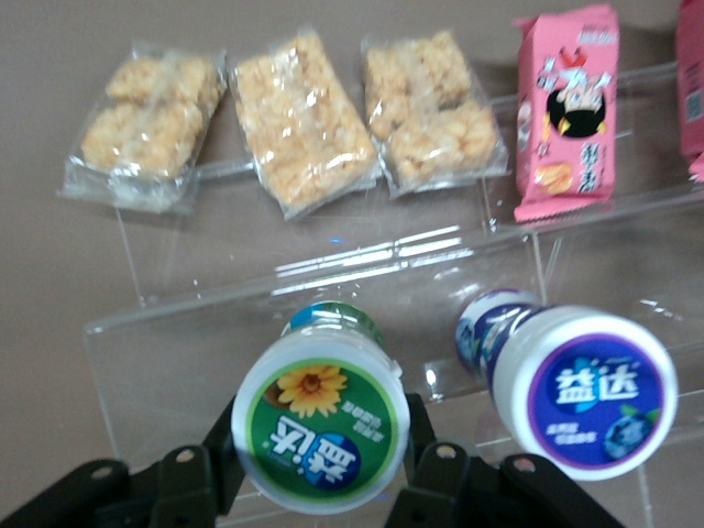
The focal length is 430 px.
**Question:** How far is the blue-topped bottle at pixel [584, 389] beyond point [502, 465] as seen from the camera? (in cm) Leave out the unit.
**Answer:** 2.7

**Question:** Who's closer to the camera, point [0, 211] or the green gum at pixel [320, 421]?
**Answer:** green gum at pixel [320, 421]

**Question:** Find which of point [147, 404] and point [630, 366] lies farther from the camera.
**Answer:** point [147, 404]

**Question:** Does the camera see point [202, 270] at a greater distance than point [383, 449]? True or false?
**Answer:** true

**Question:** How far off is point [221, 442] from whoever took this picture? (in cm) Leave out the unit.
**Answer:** 11.6

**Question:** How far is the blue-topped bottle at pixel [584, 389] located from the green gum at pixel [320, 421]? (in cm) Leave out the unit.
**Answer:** 8.3

